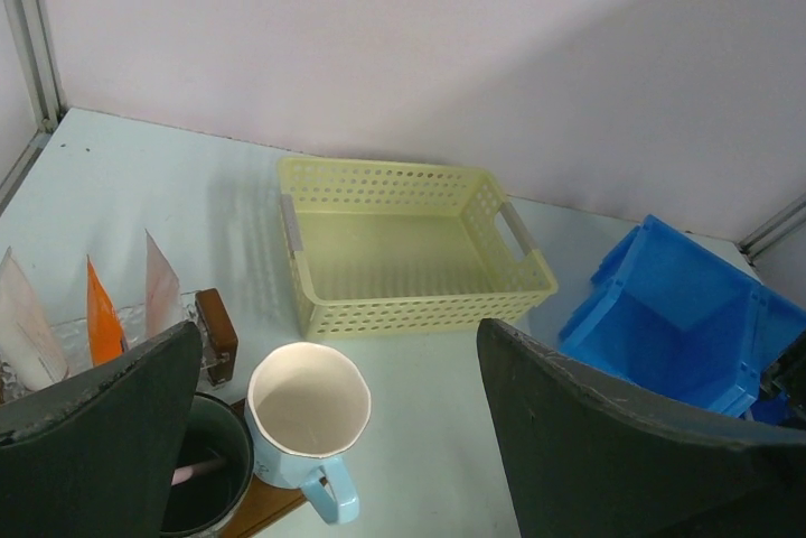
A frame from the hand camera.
To be level with the light blue mug, the gripper must still advance 56 mm.
To be in line with the light blue mug, the fingertips should slide 22 mm left.
